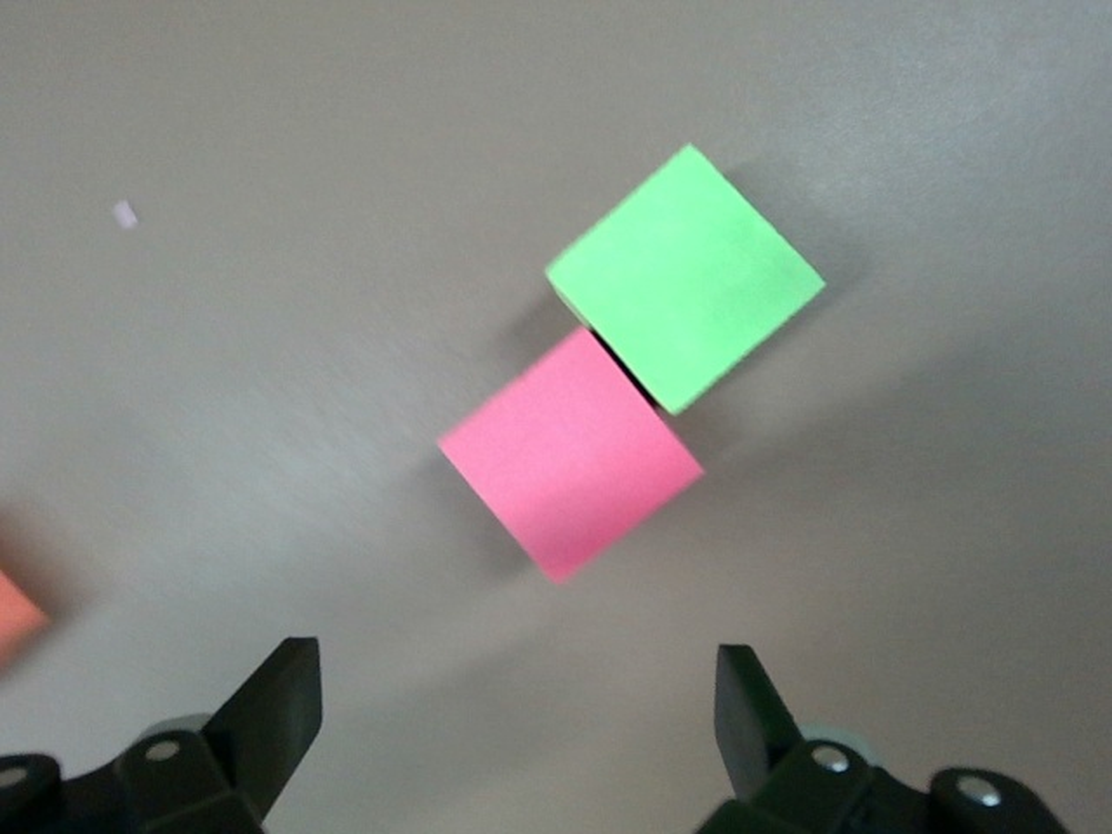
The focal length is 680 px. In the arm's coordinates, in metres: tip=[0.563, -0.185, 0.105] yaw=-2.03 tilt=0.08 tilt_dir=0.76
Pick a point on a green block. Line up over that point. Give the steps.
Green block: pixel (685, 278)
Going straight down, the gripper lands at: (556, 559)
Gap right in the picture ≈ 0.047 m
Gap up in the picture ≈ 0.102 m
Picture right, in the arm's axes = (cos(yaw), sin(yaw)) = (cos(-2.03), sin(-2.03)) = (-0.443, -0.896)
Picture up, in the arm's axes = (-sin(yaw), cos(yaw)) = (0.896, -0.443)
Move = gap right × picture right + gap up × picture up = 0.047 × (-0.443, -0.896) + 0.102 × (0.896, -0.443) = (0.071, -0.087) m
New position = tip + move = (0.563, -0.185) + (0.071, -0.087) = (0.634, -0.272) m
Length of the move = √(0.071² + (-0.087)²) = 0.112 m
Lined up already (within 0.02 m)? 0.112 ≥ 0.02, so no
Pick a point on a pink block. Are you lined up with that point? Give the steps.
Pink block: pixel (565, 452)
Going straight down, the gripper lands at: (556, 559)
Gap right in the picture ≈ 0.009 m
Gap up in the picture ≈ 0.050 m
Picture right, in the arm's axes = (cos(yaw), sin(yaw)) = (cos(-2.03), sin(-2.03)) = (-0.443, -0.896)
Picture up, in the arm's axes = (-sin(yaw), cos(yaw)) = (0.896, -0.443)
Move = gap right × picture right + gap up × picture up = 0.009 × (-0.443, -0.896) + 0.050 × (0.896, -0.443) = (0.041, -0.030) m
New position = tip + move = (0.563, -0.185) + (0.041, -0.030) = (0.604, -0.215) m
Length of the move = √(0.041² + (-0.030)²) = 0.051 m
Lined up (within 0.02 m)? 0.051 ≥ 0.02, so no
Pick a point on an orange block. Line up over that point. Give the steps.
Orange block: pixel (21, 617)
Going straight down, the gripper lands at: (556, 559)
Gap right in the picture ≈ -0.230 m
Gap up in the picture ≈ -0.024 m
Picture right, in the arm's axes = (cos(yaw), sin(yaw)) = (cos(-2.03), sin(-2.03)) = (-0.443, -0.896)
Picture up, in the arm's axes = (-sin(yaw), cos(yaw)) = (0.896, -0.443)
Move = gap right × picture right + gap up × picture up = -0.230 × (-0.443, -0.896) + (-0.024) × (0.896, -0.443) = (0.080, 0.217) m
New position = tip + move = (0.563, -0.185) + (0.080, 0.217) = (0.643, 0.032) m
Length of the move = √(0.080² + 0.217²) = 0.231 m
Lined up already (within 0.02 m)? 0.231 ≥ 0.02, so no
